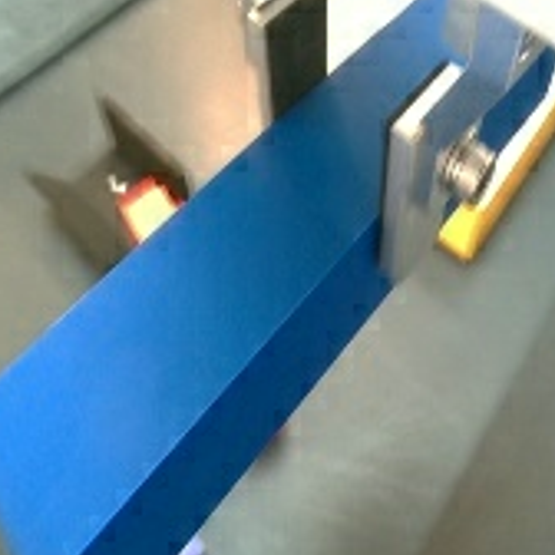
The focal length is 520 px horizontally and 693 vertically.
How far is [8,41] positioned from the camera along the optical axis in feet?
1.901

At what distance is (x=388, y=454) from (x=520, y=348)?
0.403ft

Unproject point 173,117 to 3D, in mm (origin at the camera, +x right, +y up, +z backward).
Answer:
(-105, 122, -538)

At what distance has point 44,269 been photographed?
0.460 meters

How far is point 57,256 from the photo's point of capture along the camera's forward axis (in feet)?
1.529

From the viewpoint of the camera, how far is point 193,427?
10.2cm

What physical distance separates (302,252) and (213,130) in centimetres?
42.3

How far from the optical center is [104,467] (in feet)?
0.325

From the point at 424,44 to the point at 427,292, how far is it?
27.6cm

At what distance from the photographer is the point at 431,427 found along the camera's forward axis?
0.357 m

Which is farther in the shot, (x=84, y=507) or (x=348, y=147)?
(x=348, y=147)

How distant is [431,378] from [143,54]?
418 mm

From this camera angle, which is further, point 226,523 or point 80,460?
point 226,523

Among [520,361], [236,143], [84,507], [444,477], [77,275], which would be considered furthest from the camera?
[236,143]

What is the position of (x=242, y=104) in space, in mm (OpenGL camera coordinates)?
(-35, 133, -538)

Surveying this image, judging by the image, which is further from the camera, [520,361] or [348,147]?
[520,361]

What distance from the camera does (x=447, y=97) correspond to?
0.351 feet

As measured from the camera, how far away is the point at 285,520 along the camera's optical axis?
1.112 ft

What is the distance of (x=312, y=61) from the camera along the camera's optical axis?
0.144 m

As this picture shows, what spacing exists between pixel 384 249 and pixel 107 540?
7.7 centimetres

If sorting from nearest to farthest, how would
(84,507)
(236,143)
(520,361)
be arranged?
(84,507)
(520,361)
(236,143)

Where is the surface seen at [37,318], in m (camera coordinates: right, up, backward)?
(-0.196, -0.026, -0.436)

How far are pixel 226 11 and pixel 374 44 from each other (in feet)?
1.651
